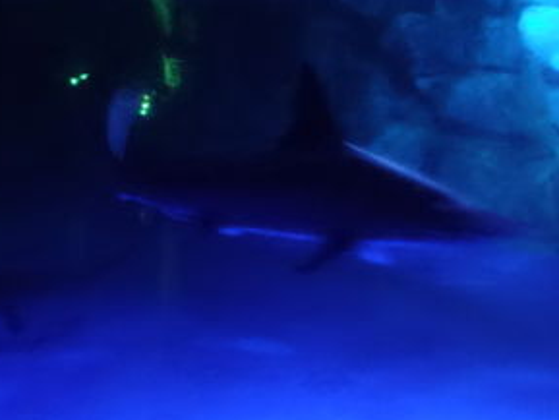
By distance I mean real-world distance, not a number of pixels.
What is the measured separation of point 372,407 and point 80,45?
6916 mm

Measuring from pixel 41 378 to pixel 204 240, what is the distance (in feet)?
16.7

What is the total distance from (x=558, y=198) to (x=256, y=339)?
8.53 meters

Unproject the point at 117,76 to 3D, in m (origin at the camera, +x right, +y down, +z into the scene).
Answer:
(-2.12, -1.74, 9.97)

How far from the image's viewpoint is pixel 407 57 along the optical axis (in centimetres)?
1534

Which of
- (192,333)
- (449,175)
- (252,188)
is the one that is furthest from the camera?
(449,175)

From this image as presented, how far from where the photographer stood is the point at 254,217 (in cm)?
414

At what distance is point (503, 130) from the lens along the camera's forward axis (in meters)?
15.4

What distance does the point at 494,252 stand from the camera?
41.5 ft

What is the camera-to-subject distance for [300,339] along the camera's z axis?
8.46 meters

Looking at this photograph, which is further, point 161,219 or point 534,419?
point 161,219

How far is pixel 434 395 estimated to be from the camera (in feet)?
24.0

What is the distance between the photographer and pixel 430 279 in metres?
11.1

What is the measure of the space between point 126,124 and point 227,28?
26.3 ft

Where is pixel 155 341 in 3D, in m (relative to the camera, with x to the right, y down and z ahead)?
(-1.27, 1.32, 8.10)

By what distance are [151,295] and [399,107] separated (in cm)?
748

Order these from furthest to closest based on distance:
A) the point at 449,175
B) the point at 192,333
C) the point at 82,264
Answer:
the point at 449,175
the point at 82,264
the point at 192,333

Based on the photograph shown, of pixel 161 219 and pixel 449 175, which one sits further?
pixel 449 175

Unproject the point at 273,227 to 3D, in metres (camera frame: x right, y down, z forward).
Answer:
(-0.04, 0.08, 4.17)

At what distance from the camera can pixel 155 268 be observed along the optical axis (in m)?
10.9

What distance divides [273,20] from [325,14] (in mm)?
1640

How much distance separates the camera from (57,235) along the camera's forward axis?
10.7 metres

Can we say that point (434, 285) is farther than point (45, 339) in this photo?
Yes
